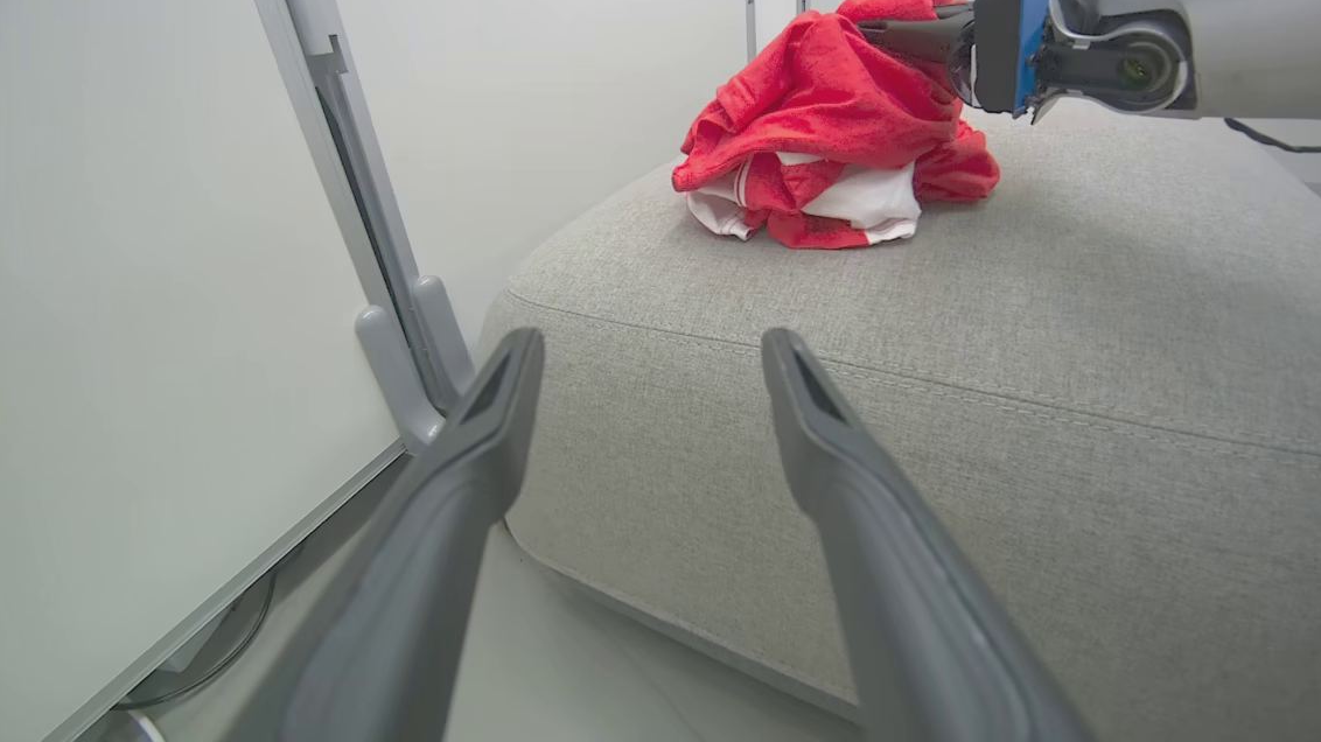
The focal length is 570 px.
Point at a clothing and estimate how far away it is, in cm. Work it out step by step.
Position in the image: (833, 121)
Opposite edges: (673, 185), (952, 90)
Span in the image = sqrt((952 - 673)^2 + (185 - 90)^2) = 295 px
True span ≈ 16.5 cm
Distance from the camera = focal length * true span / span in the image = 570 * 16.5 / 295 = 31.9 cm
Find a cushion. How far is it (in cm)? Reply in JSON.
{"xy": [1118, 358], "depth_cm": 23.5}
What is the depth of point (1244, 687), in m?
0.208
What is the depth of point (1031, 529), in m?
0.232
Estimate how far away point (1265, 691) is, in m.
0.205
